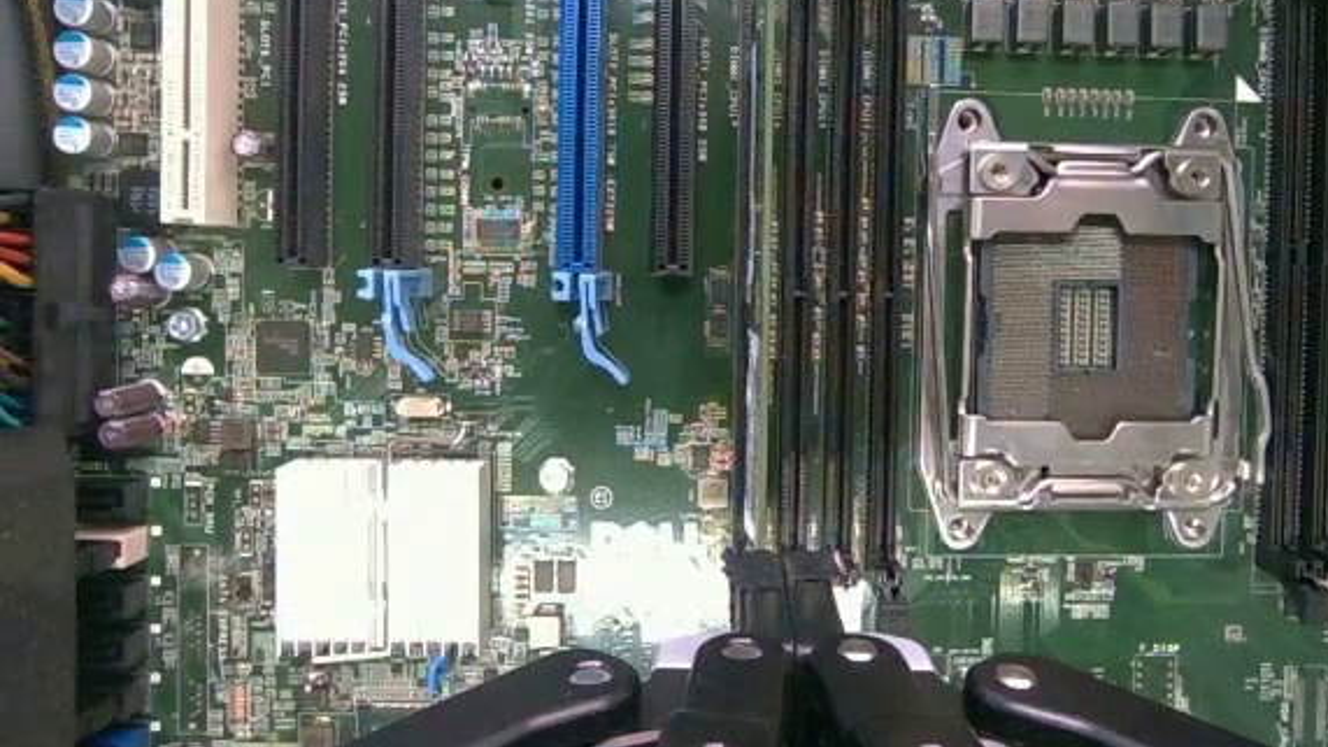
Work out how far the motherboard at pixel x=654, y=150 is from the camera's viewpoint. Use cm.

20.6

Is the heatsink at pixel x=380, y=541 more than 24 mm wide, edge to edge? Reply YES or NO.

YES

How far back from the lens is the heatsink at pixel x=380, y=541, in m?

0.198

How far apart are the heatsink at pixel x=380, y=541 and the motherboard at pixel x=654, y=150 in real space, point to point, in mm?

105

